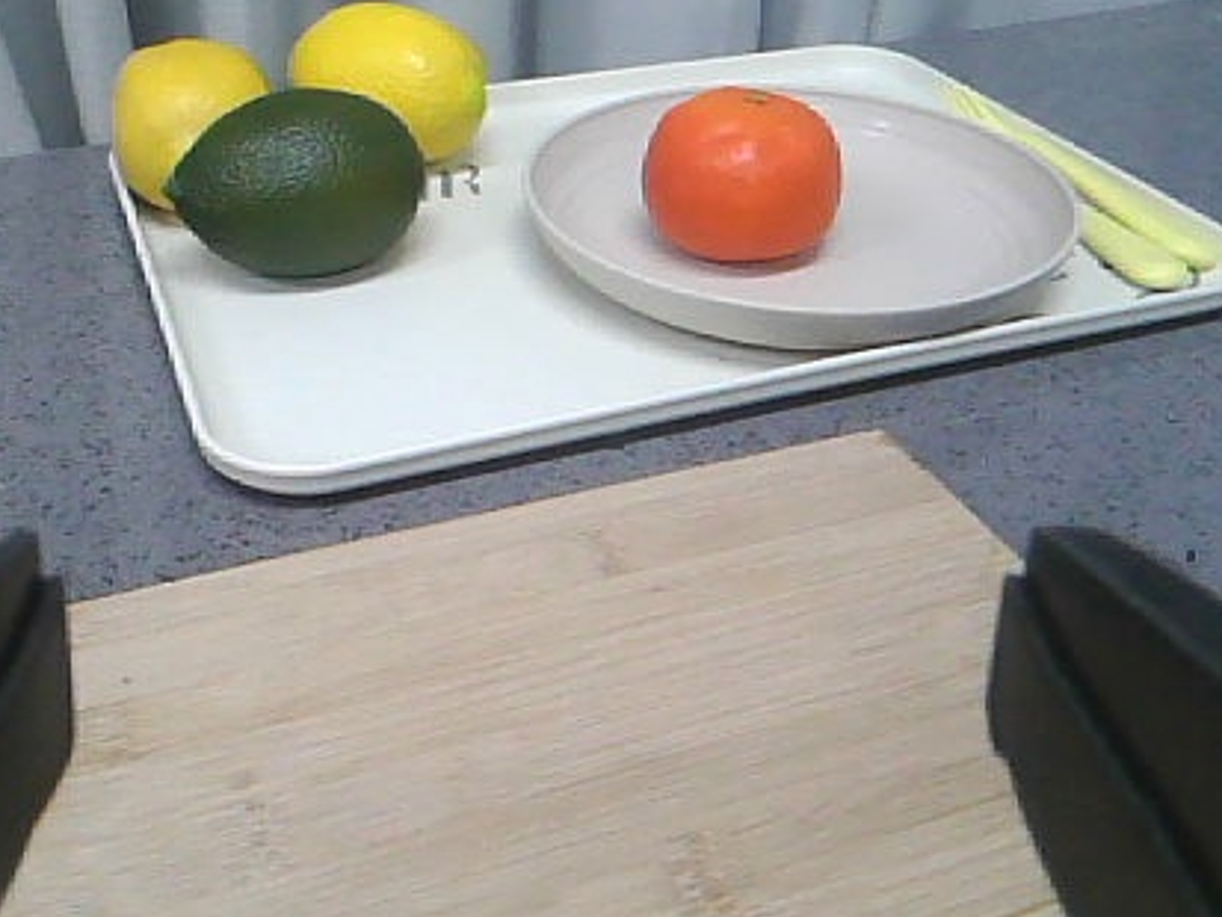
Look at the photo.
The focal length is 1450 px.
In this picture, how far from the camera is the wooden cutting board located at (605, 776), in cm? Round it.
~30 cm

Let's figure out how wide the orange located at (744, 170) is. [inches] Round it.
~3 in

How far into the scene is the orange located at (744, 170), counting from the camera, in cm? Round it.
~49 cm

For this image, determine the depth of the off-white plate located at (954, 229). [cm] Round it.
~56 cm

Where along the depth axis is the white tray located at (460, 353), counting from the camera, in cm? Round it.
~47 cm

